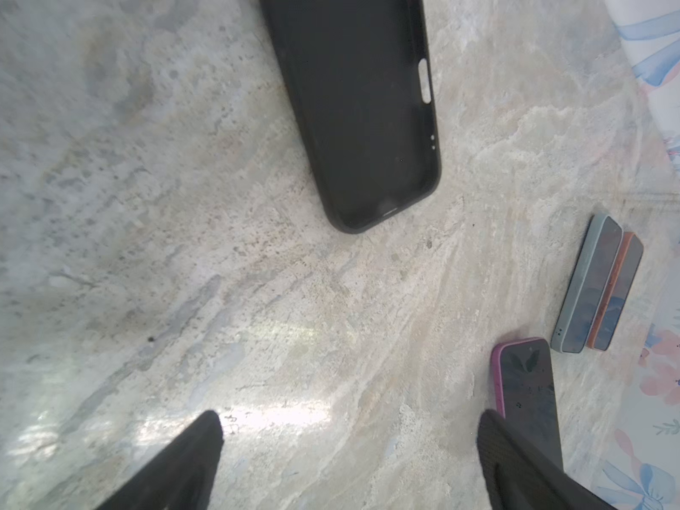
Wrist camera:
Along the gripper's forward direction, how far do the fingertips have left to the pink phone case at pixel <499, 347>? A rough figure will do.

about 5 in

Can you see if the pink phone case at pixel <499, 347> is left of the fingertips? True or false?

false

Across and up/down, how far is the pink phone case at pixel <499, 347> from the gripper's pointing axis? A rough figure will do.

5 in right and 3 in down

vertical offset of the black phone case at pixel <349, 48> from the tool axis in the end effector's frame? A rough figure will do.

4 in up

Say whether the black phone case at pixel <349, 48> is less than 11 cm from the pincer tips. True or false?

false

